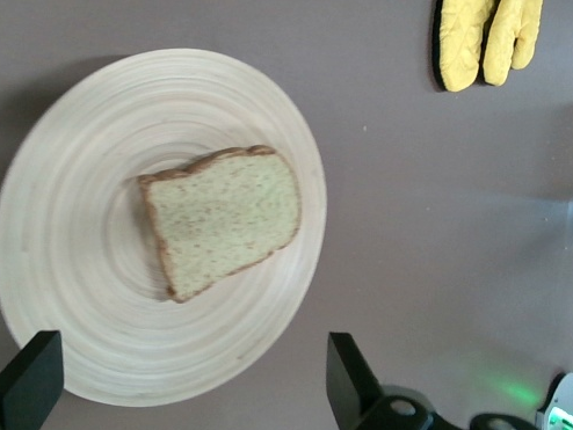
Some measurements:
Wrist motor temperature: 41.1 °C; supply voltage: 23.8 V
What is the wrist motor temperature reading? 41.1 °C
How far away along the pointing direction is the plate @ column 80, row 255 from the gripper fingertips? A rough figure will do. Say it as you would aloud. Nineteen centimetres.
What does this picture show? A slice of bread lies on a round, pale plate on a grey surface, with a yellow quilted item at the top right and black gripper jaws at the bottom edge.
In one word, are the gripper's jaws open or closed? Open
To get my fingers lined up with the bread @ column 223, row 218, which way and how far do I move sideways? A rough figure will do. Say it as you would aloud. One centimetre right.
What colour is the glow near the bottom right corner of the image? The glow there is green.
